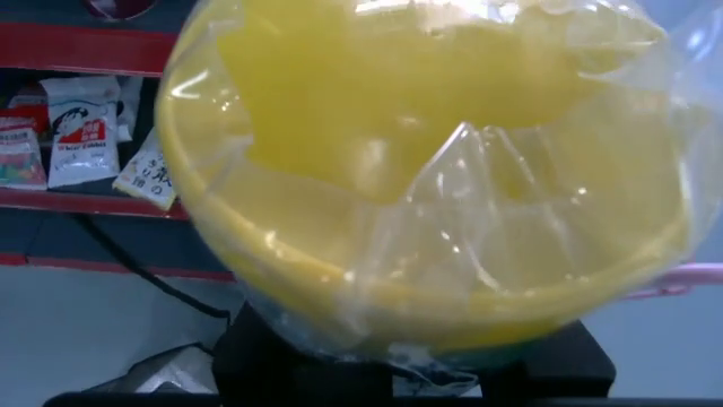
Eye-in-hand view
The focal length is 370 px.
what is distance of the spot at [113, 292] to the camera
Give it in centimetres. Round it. 113
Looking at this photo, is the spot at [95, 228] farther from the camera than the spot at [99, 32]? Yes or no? Yes
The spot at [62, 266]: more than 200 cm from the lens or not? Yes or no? No
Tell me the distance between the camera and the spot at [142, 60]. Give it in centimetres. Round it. 34
